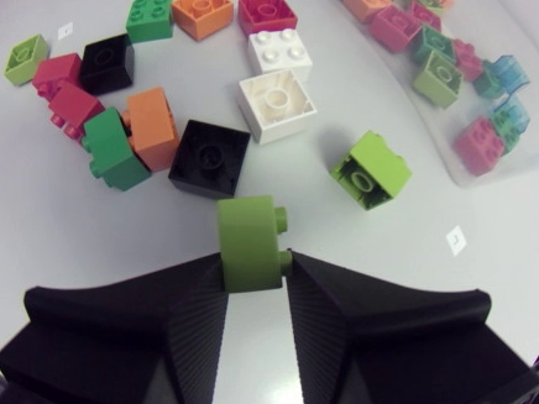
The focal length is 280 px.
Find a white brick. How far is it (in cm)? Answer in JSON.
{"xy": [276, 99], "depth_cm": 14.8}
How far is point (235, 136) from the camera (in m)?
0.135
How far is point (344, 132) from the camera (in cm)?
16.5
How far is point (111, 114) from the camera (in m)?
0.121
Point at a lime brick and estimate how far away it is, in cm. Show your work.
Location: (252, 237)
Endpoints: (249, 196), (259, 289)
Size in the image = √((259 - 249)² + (289 - 196)²) = 94 px
Actual size ≈ 3.1 cm
Distance from the camera = focal length × actual size / size in the image = 280 × 3.1 / 94 = 9.2 cm
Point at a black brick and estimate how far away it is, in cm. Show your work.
Location: (208, 157)
Endpoints: (177, 151), (241, 169)
Size in the image = √((241 - 177)² + (169 - 151)²) = 66 px
Actual size ≈ 3.3 cm
Distance from the camera = focal length × actual size / size in the image = 280 × 3.3 / 66 = 14.0 cm
